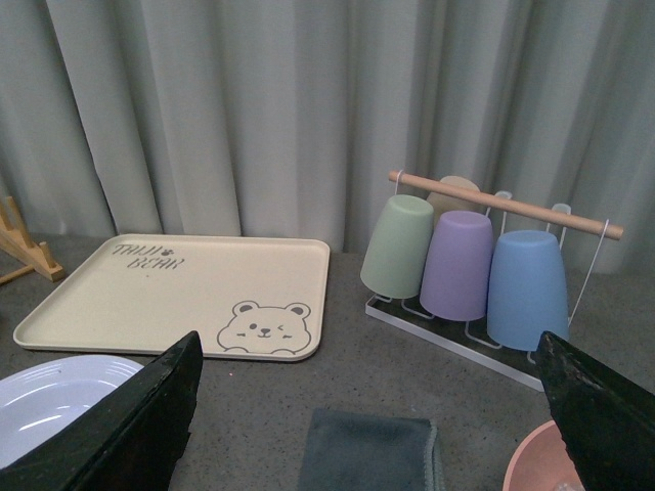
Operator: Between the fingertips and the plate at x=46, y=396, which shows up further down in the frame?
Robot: In the frame, the plate at x=46, y=396 appears further down.
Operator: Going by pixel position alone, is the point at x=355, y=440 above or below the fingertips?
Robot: The point at x=355, y=440 appears below the fingertips in the picture.
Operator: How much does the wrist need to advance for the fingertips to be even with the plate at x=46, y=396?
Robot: 20.1 cm from the fingertips.
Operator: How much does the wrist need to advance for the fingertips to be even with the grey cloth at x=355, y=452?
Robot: 14.9 cm from the fingertips.
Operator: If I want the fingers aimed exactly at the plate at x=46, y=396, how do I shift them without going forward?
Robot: Go 29.2 cm to the left and 26.1 cm down.
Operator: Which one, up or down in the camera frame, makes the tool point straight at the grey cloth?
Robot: The gripper should go down.
